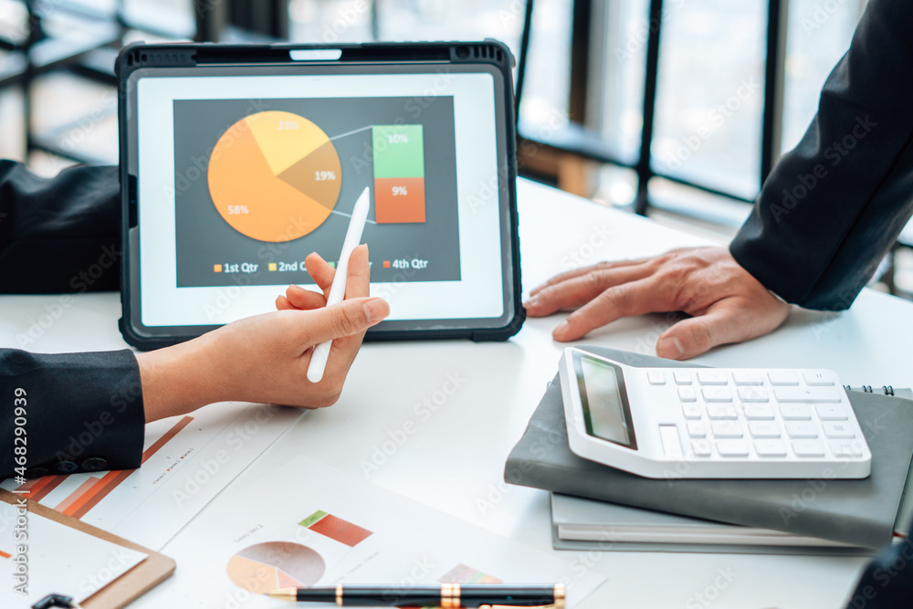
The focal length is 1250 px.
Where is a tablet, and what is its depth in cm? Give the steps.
Position in the image: (306, 175)
Edges: (122, 181), (514, 183)
Span in the image = sqrt((514 - 122)**2 + (183 - 181)**2) = 392 px
Real span ~ 26.7 cm
Distance from the camera = focal length * real span / span in the image = 1250 * 26.7 / 392 = 85.1 cm
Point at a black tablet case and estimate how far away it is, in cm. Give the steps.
Position in the image: (349, 57)
Edges: (122, 148), (513, 159)
Span in the image = sqrt((513 - 122)**2 + (159 - 148)**2) = 391 px
Real span ~ 26.8 cm
Distance from the camera = focal length * real span / span in the image = 1250 * 26.8 / 391 = 85.7 cm
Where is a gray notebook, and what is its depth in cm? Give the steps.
Position in the image: (669, 531)
Edges: (551, 520), (869, 553)
Span in the image = sqrt((869 - 551)**2 + (553 - 520)**2) = 320 px
Real span ~ 17.0 cm
Distance from the camera = focal length * real span / span in the image = 1250 * 17.0 / 320 = 66.4 cm
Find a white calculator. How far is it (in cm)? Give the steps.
Position in the image: (710, 421)
Edges: (565, 404), (864, 437)
Span in the image = sqrt((864 - 565)**2 + (437 - 404)**2) = 301 px
Real span ~ 16.6 cm
Distance from the camera = focal length * real span / span in the image = 1250 * 16.6 / 301 = 68.9 cm
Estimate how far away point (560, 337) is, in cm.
86.3
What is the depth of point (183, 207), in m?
0.849
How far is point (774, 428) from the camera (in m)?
0.685
